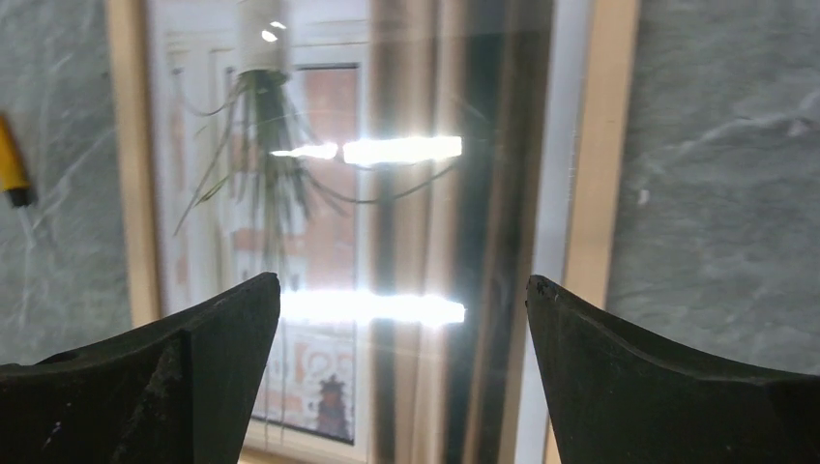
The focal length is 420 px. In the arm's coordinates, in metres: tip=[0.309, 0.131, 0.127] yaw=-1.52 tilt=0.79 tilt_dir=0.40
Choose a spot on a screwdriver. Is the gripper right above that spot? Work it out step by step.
Screwdriver: at (10, 164)
Where the gripper would land: (471, 235)
Gap right in the picture ≈ -0.400 m
Gap up in the picture ≈ 0.044 m
Picture right, in the arm's axes = (cos(yaw), sin(yaw)) = (cos(-1.52), sin(-1.52)) = (0.051, -0.999)
Picture up, in the arm's axes = (-sin(yaw), cos(yaw)) = (0.999, 0.051)
Move = gap right * picture right + gap up * picture up = -0.400 * (0.051, -0.999) + 0.044 * (0.999, 0.051) = (0.024, 0.402) m
Target = tip + move = (0.309, 0.131) + (0.024, 0.402) = (0.333, 0.533) m
Distance to move = sqrt(0.024^2 + 0.402^2) = 0.403 m
Lined up (within 0.02 m)? 0.403 >= 0.02, so no
